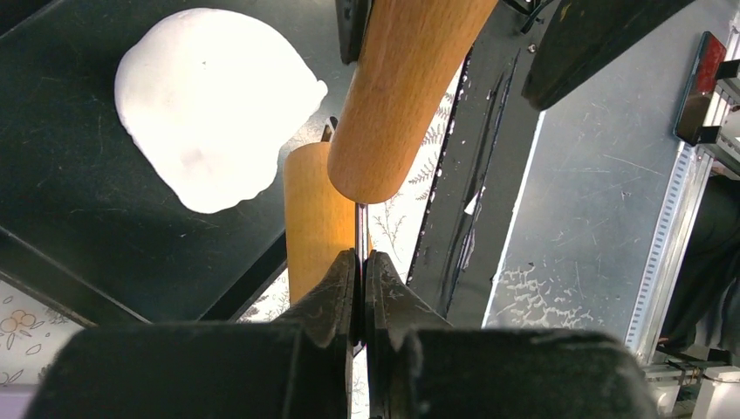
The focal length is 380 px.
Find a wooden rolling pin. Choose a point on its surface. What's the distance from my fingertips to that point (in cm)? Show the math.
Where the fingertips would meet: at (366, 260), depth ≈ 14.9 cm
Wooden rolling pin: at (422, 30), depth ≈ 8.1 cm
Ahead = object depth - fingertip depth = 8.1 - 14.9 = -6.8 cm
Right of the fingertips ≈ 1.3 cm
Down from the fingertips ≈ -5.8 cm
Total distance = √(ahead² + right² + down²) = √((-6.8)² + 1.3² + (-5.8)²) = 9.0 cm
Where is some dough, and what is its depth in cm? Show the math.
Pixel: (219, 91)
Edge pixels: (149, 160), (286, 40)
Size in pixels = √((286 - 149)² + (160 - 40)²) = 182 px
Physical size ≈ 13.5 cm
Distance from the camera = focal length · physical size / size in pixels = 380 · 13.5 / 182 = 28.2 cm
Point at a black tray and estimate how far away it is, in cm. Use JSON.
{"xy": [121, 257], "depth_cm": 27.0}
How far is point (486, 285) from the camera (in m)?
0.44
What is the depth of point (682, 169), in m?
0.62
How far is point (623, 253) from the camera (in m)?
0.58
